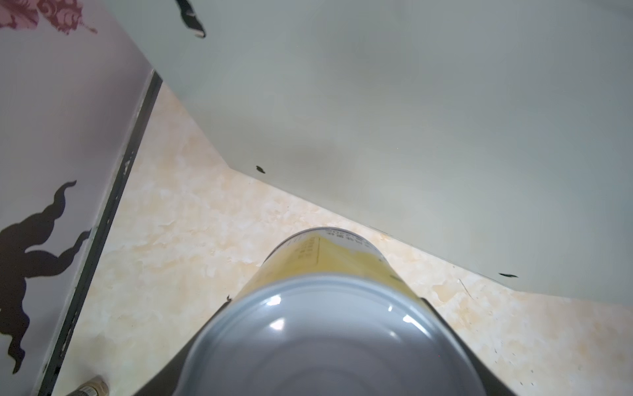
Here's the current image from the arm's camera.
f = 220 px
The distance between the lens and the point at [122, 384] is 30cm.
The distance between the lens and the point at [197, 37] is 14cm.
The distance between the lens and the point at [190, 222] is 36cm.
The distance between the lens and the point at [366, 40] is 10cm.
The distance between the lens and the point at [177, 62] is 17cm.
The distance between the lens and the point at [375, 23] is 9cm.
